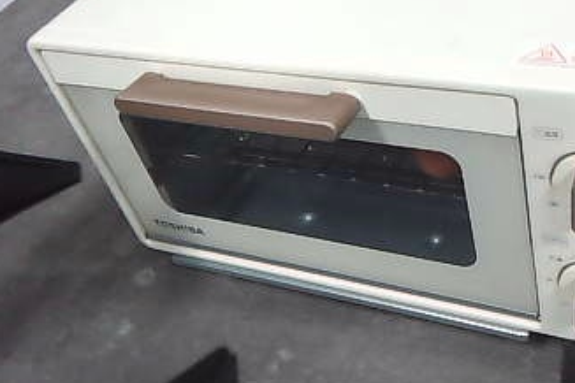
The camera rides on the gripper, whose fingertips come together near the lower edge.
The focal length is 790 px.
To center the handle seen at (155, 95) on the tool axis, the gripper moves 12.7 centimetres to the left and 3.7 centimetres down.
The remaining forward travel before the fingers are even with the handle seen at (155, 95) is 30.0 centimetres.
